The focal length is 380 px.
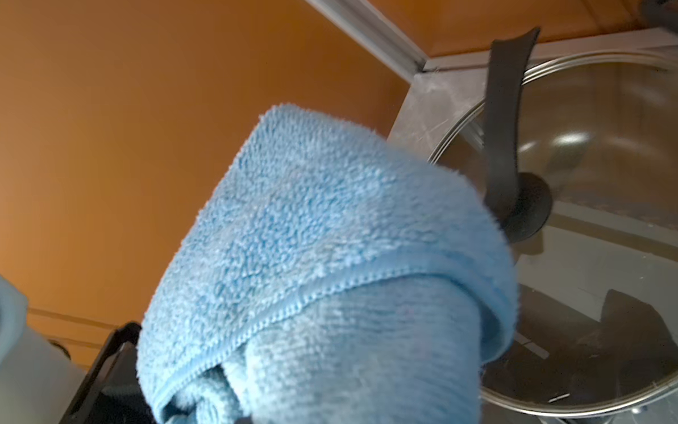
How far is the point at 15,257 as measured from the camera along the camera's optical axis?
53.9 centimetres

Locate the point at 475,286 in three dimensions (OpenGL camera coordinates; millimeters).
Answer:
(31, -16, -88)

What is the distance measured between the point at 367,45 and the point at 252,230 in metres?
0.69

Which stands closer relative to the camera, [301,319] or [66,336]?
[301,319]

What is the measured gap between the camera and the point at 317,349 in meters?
0.08

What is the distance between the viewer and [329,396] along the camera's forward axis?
0.08 m

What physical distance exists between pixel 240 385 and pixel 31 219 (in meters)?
0.61

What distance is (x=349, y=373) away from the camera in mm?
79

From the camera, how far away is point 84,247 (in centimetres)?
57.7

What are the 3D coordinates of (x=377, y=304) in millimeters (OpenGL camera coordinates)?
(8, -19, -84)

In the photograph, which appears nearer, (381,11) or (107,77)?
(107,77)

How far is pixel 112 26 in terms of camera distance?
0.54m

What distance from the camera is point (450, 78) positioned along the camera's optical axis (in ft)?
2.13

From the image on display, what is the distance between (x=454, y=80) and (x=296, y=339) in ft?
2.08

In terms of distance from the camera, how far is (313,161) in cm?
10.3

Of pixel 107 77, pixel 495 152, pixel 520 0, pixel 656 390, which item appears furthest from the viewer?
pixel 107 77

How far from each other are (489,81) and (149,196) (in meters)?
0.52

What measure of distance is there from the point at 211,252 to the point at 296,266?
27 millimetres

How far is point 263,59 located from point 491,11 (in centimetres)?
35.3

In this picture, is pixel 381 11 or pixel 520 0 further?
pixel 381 11

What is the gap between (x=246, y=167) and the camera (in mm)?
113

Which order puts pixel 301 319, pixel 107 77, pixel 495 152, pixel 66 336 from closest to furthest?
pixel 301 319 < pixel 495 152 < pixel 107 77 < pixel 66 336

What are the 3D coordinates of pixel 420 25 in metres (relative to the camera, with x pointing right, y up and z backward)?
(0.138, 0.297, -0.663)
